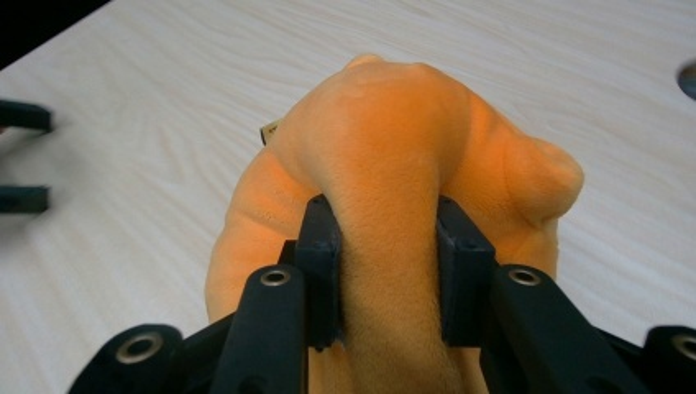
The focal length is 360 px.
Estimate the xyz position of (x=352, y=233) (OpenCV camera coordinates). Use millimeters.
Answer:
(1, 9, 82)

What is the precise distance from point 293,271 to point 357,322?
0.020 m

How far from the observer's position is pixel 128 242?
0.801 ft

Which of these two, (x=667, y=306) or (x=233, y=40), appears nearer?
(x=667, y=306)

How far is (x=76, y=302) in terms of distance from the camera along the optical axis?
8.92 inches

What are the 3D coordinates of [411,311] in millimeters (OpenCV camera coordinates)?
(14, 25, 78)

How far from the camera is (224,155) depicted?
0.885ft

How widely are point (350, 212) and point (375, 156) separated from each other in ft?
0.048

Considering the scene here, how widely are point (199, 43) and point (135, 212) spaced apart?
18.6cm

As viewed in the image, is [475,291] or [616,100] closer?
[475,291]

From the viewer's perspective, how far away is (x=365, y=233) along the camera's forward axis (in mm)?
81

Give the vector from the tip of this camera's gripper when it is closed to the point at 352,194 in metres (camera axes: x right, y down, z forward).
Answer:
(-0.008, -0.007, -0.029)

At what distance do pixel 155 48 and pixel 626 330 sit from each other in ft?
1.422

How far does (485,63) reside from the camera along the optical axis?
276 millimetres

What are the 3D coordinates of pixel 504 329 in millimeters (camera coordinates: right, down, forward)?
(28, 23, 63)

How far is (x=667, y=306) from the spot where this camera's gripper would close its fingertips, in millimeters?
168

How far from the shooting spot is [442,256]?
0.080 m

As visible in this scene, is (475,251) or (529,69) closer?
(475,251)

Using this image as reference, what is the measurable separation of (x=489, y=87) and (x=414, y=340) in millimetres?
235

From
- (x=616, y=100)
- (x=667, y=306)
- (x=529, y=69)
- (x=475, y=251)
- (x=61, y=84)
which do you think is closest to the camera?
(x=475, y=251)

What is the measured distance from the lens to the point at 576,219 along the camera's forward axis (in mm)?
203

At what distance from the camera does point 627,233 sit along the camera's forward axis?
194 mm

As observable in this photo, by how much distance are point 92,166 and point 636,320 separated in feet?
1.232

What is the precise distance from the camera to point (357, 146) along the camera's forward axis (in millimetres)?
86

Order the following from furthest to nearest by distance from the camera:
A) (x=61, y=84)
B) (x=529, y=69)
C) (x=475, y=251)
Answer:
1. (x=61, y=84)
2. (x=529, y=69)
3. (x=475, y=251)

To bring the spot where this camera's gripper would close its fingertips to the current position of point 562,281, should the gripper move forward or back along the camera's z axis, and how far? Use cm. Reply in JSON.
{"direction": "forward", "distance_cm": 7.5}

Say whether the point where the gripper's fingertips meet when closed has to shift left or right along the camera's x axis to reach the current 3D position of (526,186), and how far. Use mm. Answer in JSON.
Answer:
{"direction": "right", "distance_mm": 41}
